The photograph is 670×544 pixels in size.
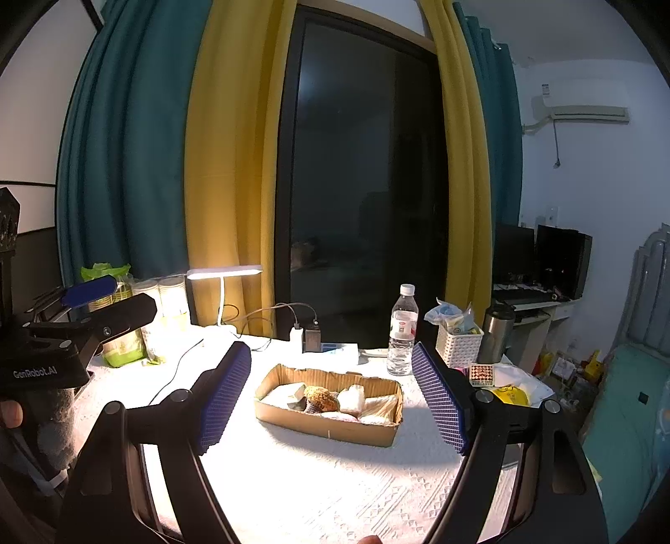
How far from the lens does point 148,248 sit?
68.9cm

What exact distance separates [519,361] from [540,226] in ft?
3.31

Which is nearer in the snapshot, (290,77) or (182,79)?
(182,79)

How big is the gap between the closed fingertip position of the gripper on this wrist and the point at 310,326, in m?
0.54

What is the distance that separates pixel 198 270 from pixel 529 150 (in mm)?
2485

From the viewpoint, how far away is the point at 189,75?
0.56m

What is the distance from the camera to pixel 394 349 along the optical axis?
22.86 inches

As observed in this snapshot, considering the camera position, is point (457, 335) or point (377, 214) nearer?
point (457, 335)

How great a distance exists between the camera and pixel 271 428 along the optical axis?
0.41 m

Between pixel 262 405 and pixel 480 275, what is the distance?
1089 mm

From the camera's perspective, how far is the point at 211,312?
2.531 feet

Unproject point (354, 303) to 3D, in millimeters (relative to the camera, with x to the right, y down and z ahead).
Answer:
(103, 135, 1151)

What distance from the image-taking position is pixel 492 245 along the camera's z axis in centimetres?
106.9

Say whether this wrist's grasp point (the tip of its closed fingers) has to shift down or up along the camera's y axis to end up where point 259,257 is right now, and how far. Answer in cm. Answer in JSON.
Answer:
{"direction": "up", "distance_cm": 8.7}

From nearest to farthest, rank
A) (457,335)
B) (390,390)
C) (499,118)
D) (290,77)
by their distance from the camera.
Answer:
(390,390)
(457,335)
(290,77)
(499,118)

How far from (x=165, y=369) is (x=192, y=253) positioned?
368 mm

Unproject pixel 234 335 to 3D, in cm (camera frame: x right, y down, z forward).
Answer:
(-25.5, 16.3, 63.3)

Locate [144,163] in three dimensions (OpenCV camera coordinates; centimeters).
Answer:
(-58.9, -34.7, 59.9)

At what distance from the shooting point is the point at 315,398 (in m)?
0.42

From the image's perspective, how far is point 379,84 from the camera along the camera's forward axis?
0.97 m

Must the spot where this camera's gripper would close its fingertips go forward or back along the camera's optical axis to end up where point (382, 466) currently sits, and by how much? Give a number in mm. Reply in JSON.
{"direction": "forward", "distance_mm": 198}

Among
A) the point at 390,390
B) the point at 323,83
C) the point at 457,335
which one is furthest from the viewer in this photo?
the point at 323,83

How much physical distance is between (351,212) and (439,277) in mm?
523

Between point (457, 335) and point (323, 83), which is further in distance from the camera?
point (323, 83)

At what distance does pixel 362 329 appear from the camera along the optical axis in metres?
1.19

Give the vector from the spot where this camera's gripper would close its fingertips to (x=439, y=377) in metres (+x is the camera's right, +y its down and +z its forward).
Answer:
(0.044, 0.006, -0.035)

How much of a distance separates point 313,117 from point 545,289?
178.4cm
